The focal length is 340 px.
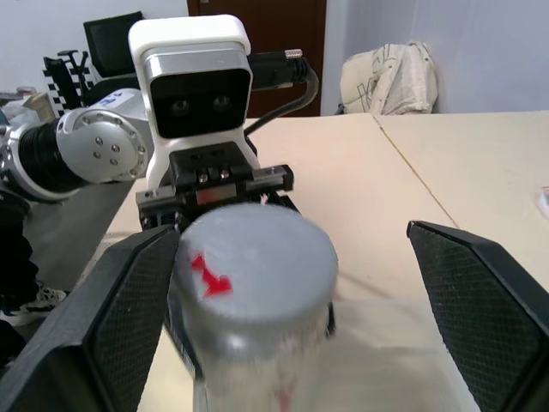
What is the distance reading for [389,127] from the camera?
608mm

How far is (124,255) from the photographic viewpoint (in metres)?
0.07

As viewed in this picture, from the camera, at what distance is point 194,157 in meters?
0.16

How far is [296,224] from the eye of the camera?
4.36 inches

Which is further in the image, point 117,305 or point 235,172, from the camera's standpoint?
point 235,172

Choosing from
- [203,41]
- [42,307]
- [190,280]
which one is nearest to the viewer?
[190,280]

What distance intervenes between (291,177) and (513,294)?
4.67 inches

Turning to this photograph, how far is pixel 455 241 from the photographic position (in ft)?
0.26

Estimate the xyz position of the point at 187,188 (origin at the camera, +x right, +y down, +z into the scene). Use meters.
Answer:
(-0.036, -0.008, 0.148)

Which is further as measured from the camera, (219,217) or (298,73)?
(298,73)

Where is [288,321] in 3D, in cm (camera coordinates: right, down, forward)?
(0.5, 2.9, 8.7)

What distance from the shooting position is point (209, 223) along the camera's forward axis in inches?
4.37

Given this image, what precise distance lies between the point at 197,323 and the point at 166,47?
0.10m

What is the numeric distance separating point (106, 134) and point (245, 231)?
0.17 meters

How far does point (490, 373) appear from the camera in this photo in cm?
6.7

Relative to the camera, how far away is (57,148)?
0.797ft

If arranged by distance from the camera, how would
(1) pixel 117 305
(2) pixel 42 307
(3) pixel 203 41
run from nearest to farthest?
(1) pixel 117 305
(3) pixel 203 41
(2) pixel 42 307

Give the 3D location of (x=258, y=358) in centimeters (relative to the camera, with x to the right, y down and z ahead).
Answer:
(-0.3, 4.0, 9.0)

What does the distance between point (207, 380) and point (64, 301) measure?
58 millimetres

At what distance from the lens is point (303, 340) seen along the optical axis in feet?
0.30

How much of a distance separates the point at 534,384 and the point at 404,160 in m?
0.48

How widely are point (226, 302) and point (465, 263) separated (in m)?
0.06

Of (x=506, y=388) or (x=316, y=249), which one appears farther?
(x=316, y=249)
